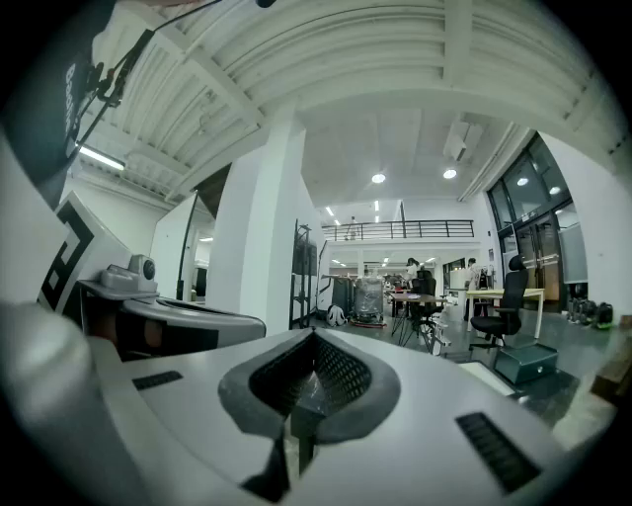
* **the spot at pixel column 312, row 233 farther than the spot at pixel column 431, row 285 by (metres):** 1.0
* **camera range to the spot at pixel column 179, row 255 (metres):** 0.7
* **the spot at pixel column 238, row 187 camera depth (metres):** 1.4
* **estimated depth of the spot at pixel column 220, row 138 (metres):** 1.3
